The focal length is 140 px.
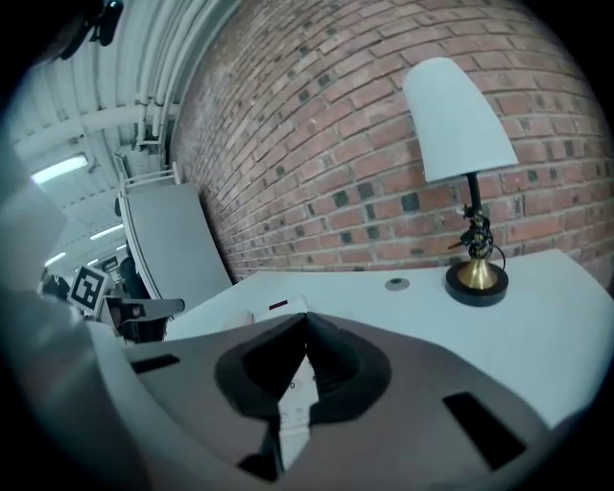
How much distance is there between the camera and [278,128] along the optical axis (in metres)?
0.416

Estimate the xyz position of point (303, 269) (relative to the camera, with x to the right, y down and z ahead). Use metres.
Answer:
(-0.016, 0.109, 0.591)

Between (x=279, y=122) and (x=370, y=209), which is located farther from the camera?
(x=279, y=122)

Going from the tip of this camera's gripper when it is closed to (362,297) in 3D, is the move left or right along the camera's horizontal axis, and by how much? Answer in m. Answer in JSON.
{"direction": "right", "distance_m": 0.133}

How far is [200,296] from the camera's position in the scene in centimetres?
85.2

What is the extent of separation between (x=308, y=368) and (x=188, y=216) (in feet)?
3.666

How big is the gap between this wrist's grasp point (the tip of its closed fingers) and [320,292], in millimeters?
311

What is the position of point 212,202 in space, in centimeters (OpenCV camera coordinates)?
(-67.1, -28.9, 90.0)

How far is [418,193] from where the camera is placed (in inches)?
10.99

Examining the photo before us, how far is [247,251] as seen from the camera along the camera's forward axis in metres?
0.823

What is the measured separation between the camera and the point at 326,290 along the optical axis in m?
0.401

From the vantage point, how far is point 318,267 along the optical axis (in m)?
0.537

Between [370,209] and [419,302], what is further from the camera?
[370,209]

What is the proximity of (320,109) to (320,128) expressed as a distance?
0.056m

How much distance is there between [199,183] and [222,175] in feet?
1.513

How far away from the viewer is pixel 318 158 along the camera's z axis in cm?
39.0

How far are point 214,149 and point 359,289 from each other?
100.9 cm

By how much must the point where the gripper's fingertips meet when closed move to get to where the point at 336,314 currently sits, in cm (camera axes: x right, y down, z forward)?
(6.9, 9.9, 18.5)

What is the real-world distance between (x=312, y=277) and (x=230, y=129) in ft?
2.556

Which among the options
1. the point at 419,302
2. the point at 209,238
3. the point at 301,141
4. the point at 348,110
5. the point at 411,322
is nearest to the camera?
the point at 411,322

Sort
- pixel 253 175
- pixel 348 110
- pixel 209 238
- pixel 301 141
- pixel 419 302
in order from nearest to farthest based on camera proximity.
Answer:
pixel 419 302 → pixel 348 110 → pixel 301 141 → pixel 253 175 → pixel 209 238

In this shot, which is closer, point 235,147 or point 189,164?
point 235,147

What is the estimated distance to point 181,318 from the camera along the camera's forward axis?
18.77 inches

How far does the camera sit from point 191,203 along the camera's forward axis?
0.845 meters

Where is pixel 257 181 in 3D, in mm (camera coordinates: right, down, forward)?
(-211, -262, 568)

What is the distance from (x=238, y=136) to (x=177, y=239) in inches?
29.71

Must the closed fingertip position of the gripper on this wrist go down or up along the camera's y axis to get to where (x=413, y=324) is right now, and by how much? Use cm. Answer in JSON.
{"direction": "down", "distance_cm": 8.0}
